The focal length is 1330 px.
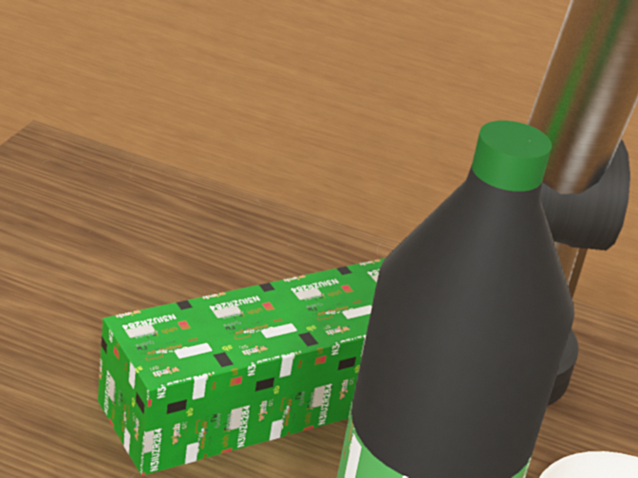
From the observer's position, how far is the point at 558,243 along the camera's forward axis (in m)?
0.83

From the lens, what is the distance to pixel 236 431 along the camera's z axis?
0.81 meters

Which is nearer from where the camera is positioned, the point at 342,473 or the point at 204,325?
the point at 342,473

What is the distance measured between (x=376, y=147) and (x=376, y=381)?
2374 millimetres

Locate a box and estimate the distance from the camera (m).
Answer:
[234,365], 0.779 m

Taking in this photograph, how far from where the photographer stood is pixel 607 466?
80.5 cm

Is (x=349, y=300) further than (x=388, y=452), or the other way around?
(x=349, y=300)

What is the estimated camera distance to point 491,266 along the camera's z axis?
547 millimetres

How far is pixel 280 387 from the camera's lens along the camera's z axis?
2.642 feet

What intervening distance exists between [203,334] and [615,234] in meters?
0.26

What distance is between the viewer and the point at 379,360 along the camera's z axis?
58.4 centimetres

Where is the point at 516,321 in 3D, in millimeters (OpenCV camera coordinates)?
(82, 34, 551)

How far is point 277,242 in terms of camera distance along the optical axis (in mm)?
1011

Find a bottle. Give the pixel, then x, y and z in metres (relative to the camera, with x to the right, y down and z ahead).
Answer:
[465, 327], at (0.061, 0.037, 0.550)

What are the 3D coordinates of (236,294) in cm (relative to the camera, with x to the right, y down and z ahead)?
(-5.1, 3.5, 83.6)

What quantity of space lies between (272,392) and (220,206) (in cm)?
26.9

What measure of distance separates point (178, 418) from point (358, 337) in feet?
0.40

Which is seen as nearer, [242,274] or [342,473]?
[342,473]

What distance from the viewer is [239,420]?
0.80 metres
